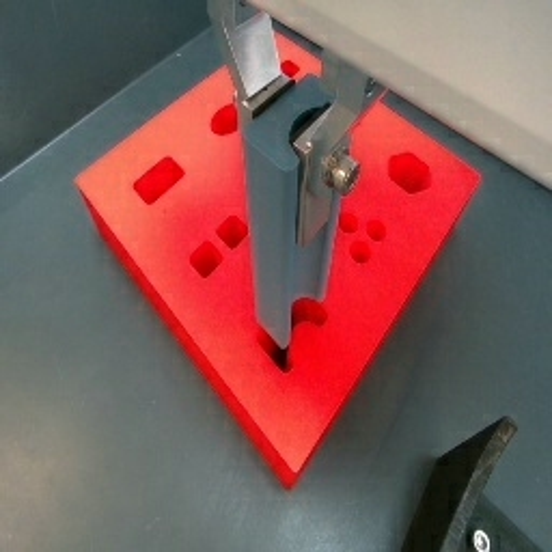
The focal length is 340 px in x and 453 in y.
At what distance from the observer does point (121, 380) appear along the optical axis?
24.1 centimetres

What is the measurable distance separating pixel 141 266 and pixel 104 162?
3.43 inches

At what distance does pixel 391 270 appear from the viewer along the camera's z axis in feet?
0.74

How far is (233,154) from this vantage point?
0.27 meters

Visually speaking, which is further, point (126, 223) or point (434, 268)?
point (434, 268)

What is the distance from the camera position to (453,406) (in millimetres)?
239

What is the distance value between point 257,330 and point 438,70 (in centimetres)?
15.8

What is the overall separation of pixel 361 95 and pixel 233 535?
19.6cm

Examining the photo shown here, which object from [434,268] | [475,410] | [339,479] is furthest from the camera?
[434,268]

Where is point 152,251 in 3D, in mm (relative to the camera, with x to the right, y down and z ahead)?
(-80, -13, 229)

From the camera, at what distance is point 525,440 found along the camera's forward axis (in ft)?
0.75

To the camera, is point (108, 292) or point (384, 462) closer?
point (384, 462)

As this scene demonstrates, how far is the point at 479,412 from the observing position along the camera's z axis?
23.7 centimetres

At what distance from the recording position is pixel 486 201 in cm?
32.2

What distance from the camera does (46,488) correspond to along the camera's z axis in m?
0.21

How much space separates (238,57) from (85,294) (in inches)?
8.60

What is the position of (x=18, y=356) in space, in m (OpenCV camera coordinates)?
(-0.187, 0.045, 0.247)

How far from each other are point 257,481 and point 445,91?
202mm

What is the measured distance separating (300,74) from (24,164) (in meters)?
0.28

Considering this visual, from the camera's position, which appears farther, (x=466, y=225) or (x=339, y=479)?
(x=466, y=225)

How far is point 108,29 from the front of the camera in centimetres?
34.7

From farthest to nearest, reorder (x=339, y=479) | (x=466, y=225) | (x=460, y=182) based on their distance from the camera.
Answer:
1. (x=466, y=225)
2. (x=460, y=182)
3. (x=339, y=479)

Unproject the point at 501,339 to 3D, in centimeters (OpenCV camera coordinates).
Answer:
(18.2, 3.8, 26.1)
